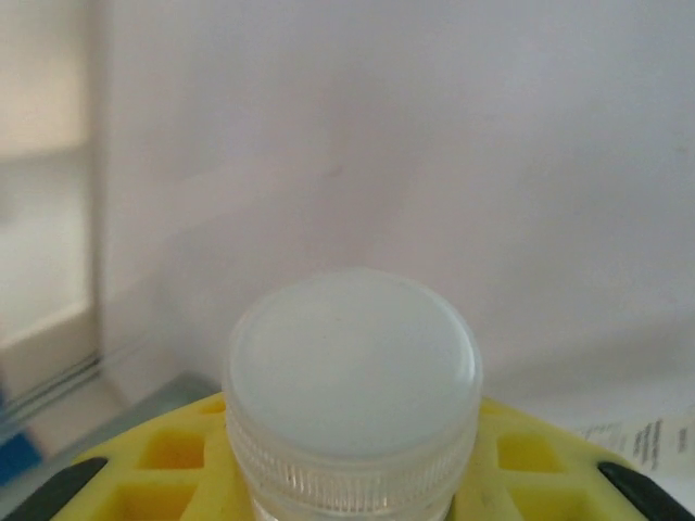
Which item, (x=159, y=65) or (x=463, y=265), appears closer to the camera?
(x=463, y=265)

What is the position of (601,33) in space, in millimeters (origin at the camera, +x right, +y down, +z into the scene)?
(93, -82, 153)

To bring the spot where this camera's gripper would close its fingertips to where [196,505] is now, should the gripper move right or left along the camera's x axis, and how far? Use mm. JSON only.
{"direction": "left", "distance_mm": 21}

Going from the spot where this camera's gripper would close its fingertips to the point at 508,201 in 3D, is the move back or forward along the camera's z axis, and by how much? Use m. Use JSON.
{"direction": "forward", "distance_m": 0.104}

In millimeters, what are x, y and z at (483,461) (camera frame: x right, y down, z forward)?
(21, 31, 64)

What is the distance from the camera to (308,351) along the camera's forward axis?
0.217 feet

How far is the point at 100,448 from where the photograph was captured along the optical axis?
6.6 centimetres

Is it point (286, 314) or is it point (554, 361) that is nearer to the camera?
point (286, 314)

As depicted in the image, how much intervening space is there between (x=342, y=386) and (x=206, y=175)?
11.86 inches

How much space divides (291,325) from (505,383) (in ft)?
0.685

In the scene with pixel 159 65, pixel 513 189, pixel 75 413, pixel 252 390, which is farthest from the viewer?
pixel 75 413

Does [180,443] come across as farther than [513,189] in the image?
No

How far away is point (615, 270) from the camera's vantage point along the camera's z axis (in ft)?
0.601

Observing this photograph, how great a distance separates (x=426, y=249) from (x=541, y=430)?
17.0cm

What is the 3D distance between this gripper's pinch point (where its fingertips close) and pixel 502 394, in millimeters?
183

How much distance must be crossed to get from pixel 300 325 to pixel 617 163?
158mm

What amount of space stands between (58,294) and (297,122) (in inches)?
19.70

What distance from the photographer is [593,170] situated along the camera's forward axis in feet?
0.567

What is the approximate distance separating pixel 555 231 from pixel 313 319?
6.24 inches

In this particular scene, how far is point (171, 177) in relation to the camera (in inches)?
14.18

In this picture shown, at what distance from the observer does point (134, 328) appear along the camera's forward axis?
56.7 cm

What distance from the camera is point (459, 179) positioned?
0.683 ft

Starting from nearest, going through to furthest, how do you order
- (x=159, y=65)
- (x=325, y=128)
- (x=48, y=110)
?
(x=325, y=128)
(x=159, y=65)
(x=48, y=110)

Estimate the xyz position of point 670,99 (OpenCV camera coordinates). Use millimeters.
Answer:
(115, -57, 149)

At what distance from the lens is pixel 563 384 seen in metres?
0.221

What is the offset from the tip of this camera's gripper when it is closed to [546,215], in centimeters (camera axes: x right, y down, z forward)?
(8.9, -5.4, 9.7)

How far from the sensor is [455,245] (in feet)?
0.739
